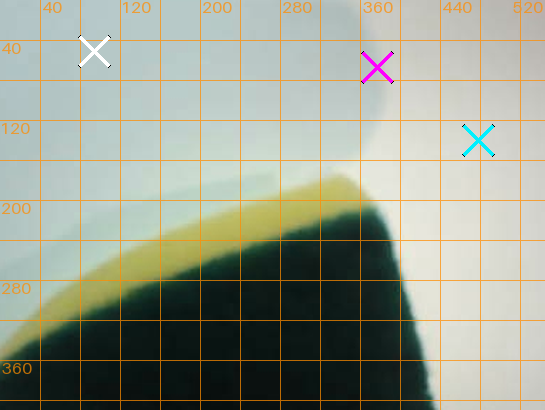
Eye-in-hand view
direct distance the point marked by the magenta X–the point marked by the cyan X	25 millimeters
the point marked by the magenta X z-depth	116 millimeters
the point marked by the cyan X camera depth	124 millimeters
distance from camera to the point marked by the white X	98 millimeters
